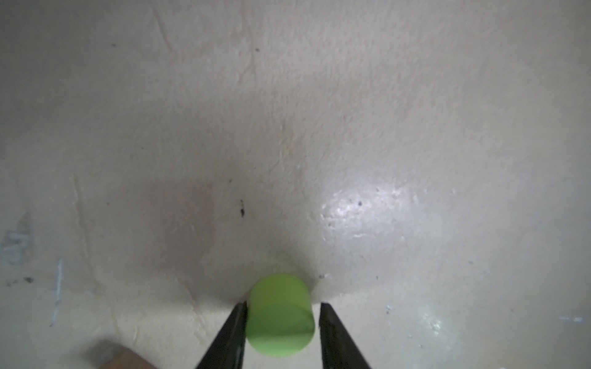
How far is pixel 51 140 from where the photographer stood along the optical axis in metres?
0.076

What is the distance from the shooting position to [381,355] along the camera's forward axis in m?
0.118

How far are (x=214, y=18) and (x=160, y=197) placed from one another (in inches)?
2.53

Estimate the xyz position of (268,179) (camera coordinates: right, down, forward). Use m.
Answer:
(-0.006, 0.000, 0.084)

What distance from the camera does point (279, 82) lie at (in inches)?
2.89

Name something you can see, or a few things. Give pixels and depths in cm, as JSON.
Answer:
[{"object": "green disc", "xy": [279, 319], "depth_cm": 8.5}]

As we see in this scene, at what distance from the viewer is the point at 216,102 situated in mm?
74

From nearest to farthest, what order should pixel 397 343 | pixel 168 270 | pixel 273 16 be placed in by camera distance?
pixel 273 16
pixel 168 270
pixel 397 343

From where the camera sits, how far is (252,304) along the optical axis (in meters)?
0.090

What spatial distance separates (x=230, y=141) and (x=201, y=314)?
8.3cm

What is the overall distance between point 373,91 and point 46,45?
0.364ft

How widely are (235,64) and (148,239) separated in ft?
0.250

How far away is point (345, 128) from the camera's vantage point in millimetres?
79

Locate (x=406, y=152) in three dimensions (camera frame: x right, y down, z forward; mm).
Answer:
(50, -10, 83)

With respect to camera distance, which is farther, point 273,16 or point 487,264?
point 487,264

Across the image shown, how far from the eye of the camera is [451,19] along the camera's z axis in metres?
0.070

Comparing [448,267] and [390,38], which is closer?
[390,38]

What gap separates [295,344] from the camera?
8.9cm
